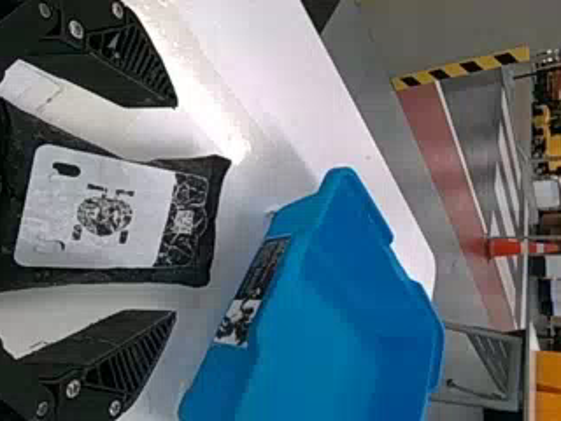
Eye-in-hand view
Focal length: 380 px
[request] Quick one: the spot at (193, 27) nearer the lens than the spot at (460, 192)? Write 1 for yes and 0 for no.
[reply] 1
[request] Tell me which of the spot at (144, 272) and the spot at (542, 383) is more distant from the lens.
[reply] the spot at (542, 383)
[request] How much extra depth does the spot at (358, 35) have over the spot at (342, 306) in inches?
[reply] about 66.9 inches
